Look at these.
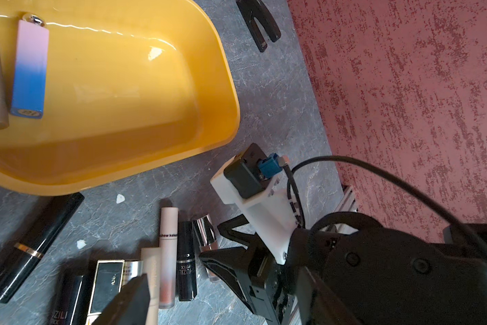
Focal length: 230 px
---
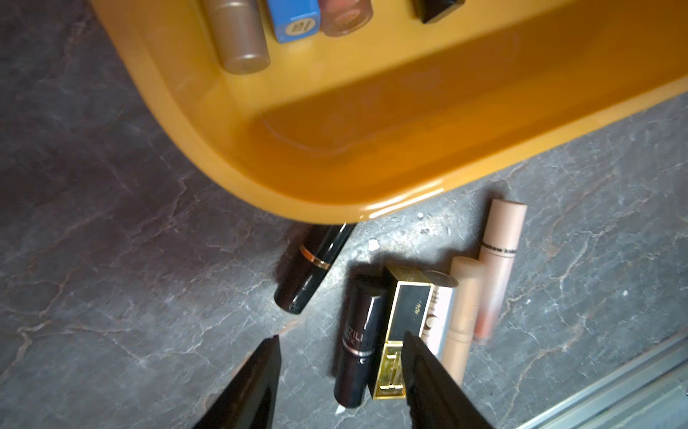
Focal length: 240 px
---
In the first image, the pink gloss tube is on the left.
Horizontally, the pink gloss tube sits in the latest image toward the right.
